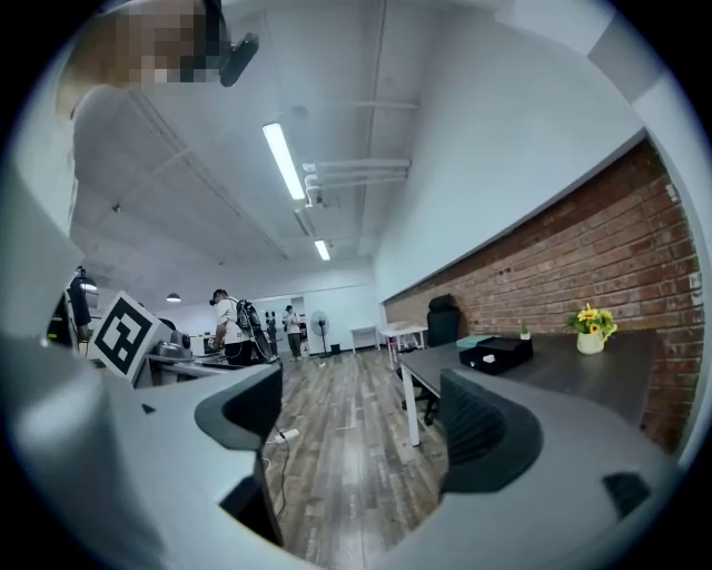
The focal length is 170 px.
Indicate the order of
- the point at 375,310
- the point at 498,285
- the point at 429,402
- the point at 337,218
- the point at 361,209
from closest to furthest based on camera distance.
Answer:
the point at 498,285
the point at 429,402
the point at 337,218
the point at 361,209
the point at 375,310

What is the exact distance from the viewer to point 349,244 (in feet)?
15.746

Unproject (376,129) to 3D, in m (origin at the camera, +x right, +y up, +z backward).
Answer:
(0.222, 1.918, -1.621)

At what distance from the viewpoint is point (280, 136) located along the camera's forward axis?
1.329 metres

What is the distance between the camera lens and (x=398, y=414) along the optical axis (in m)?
1.493

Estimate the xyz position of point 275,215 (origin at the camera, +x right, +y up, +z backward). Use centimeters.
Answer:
(-180.5, 152.3, -327.2)

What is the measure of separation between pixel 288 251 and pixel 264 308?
225.8 cm

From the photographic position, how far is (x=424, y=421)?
1288 millimetres

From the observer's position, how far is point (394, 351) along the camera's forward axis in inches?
132.79

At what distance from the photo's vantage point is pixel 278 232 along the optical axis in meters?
3.920

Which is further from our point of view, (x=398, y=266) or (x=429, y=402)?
(x=398, y=266)

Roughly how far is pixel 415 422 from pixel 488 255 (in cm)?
140.4

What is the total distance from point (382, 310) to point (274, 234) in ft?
12.808

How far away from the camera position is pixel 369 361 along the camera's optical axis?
12.506 ft

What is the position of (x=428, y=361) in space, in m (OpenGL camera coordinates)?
(0.416, -0.448, -0.902)

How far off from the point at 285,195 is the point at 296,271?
311.1 cm

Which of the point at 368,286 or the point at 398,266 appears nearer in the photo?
the point at 398,266

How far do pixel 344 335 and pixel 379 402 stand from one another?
11.354 ft

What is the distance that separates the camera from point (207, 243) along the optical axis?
12.101 ft

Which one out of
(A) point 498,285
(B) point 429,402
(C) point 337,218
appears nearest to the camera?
(A) point 498,285

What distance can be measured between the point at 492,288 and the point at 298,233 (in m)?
4.225

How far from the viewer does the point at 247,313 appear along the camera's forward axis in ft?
6.366

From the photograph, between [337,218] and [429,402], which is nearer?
[429,402]
